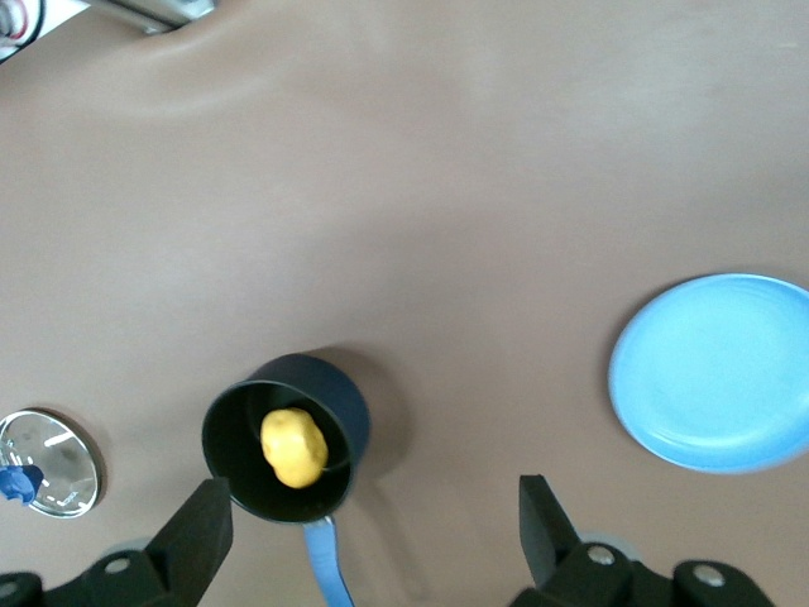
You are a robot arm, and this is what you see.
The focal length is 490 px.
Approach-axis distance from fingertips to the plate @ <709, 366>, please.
0.30 meters.

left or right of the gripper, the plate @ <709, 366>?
Right.

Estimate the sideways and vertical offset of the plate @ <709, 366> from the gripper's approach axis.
0.30 meters right; 0.03 meters down.

